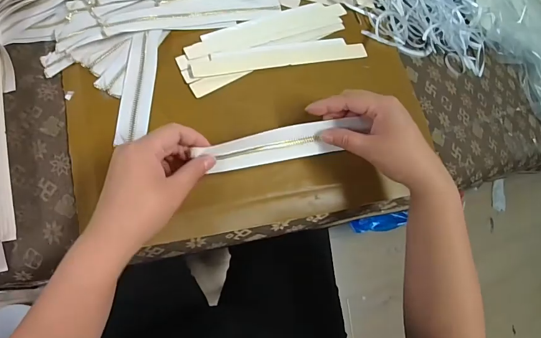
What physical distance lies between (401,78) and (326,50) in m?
0.11

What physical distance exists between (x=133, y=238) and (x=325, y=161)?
217 mm

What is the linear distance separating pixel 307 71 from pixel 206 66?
119mm

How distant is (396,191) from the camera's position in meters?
0.46

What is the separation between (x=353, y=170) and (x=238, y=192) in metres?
0.14

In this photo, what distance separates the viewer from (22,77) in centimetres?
36.5

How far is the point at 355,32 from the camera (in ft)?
1.59

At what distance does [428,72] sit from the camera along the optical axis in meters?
0.52

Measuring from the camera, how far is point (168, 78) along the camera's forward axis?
39.6cm

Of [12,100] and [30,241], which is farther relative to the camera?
[12,100]

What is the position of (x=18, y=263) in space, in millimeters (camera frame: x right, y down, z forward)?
(-245, 92, 310)

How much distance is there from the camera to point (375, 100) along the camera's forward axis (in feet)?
1.15

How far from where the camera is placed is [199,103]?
1.297 feet

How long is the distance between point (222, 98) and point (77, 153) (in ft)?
0.54

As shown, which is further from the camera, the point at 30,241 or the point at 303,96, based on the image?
the point at 303,96

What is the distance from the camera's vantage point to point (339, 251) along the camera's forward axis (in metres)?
1.11

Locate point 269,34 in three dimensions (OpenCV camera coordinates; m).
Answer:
(0.007, -0.162, 0.447)

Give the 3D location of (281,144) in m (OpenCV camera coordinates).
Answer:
(0.011, -0.024, 0.370)

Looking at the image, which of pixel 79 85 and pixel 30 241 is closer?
pixel 30 241

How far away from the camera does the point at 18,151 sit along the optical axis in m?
0.34

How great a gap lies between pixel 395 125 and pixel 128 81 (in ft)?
0.89
